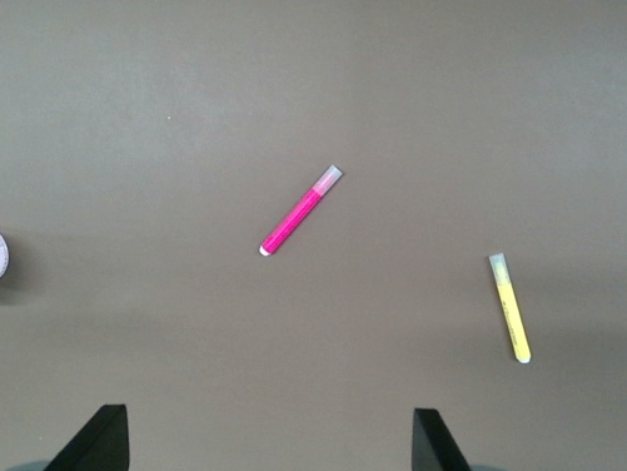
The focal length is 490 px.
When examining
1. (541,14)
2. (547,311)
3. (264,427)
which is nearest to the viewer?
(541,14)

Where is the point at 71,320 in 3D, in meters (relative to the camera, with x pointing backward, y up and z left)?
(-0.618, -0.109, 0.313)

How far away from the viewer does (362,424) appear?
0.601 metres

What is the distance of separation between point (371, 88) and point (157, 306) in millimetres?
370

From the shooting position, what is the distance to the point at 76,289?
2.010 feet

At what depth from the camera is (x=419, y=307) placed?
0.576 meters

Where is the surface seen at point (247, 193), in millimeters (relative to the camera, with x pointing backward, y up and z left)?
(-577, 50, 79)

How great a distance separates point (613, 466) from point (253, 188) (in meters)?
0.547

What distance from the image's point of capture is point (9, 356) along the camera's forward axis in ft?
2.079

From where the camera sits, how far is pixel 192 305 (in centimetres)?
60.1

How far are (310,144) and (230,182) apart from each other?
0.105 m

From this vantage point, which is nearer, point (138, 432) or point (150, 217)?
point (150, 217)

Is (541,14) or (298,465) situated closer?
(541,14)

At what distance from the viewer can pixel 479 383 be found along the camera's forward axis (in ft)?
1.905

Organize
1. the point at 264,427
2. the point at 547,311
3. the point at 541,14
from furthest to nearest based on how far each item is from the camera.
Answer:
the point at 264,427, the point at 547,311, the point at 541,14

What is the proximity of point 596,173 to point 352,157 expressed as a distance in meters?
0.271

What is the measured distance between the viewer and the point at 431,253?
0.566 meters

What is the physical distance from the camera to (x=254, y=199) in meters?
0.577

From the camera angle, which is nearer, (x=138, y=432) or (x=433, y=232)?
(x=433, y=232)

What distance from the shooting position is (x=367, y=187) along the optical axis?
1.846 ft

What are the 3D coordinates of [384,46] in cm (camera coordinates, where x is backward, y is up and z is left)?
(-54.0, 20.9, -7.9)

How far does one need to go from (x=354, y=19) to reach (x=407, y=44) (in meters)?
0.065

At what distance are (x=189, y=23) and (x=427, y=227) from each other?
0.361m
